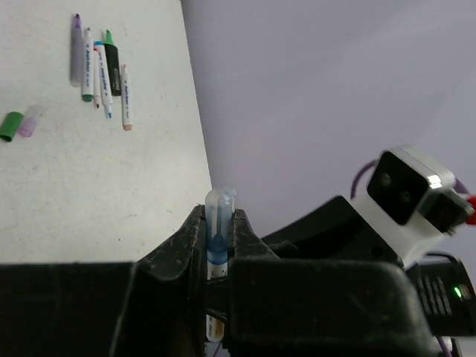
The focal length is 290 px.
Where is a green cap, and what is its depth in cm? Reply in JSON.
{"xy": [12, 122], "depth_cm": 28.5}
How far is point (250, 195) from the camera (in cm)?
81.7
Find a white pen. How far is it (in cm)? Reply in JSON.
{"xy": [126, 92], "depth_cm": 47.1}
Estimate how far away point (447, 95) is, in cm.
65.5
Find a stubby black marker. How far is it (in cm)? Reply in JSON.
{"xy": [111, 50], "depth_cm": 43.8}
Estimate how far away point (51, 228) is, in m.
0.319
